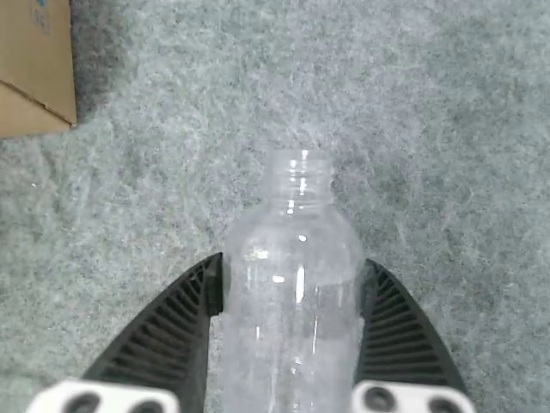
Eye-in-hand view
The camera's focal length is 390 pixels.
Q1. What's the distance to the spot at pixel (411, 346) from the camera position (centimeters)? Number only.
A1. 9.4

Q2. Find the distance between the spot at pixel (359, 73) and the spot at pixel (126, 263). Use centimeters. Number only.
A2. 14.0

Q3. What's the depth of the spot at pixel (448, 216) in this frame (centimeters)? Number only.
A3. 17.6

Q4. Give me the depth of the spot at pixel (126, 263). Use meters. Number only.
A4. 0.176

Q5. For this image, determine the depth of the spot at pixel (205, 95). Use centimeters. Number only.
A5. 18.4

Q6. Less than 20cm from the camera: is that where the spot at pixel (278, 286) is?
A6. yes

